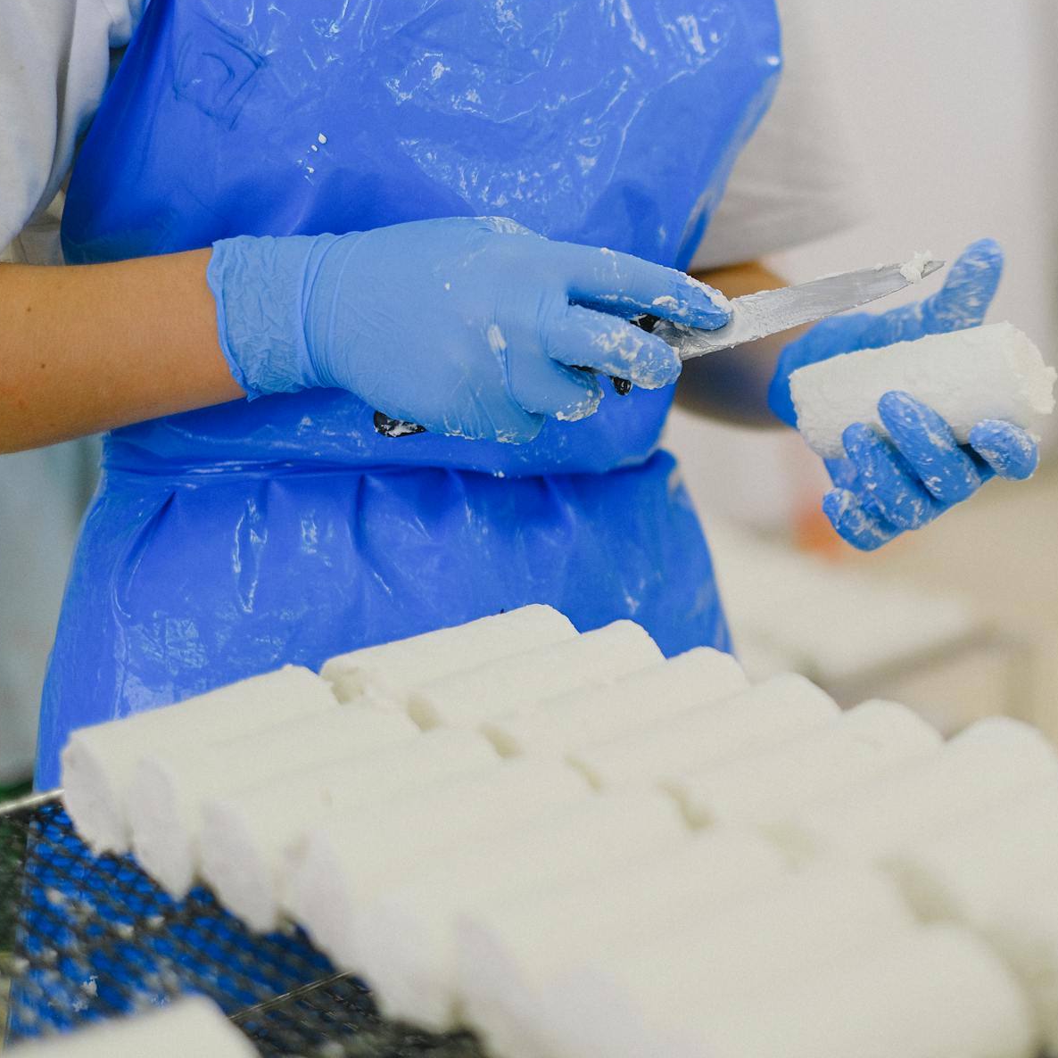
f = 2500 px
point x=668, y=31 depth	40.3 in.
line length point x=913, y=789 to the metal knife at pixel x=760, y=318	9.4 in.
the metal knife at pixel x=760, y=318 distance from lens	37.5 in.
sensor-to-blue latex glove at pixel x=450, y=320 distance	36.7 in.
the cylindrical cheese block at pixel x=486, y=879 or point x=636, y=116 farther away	Point x=636, y=116.
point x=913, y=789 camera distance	30.7 in.
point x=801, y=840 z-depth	30.2 in.
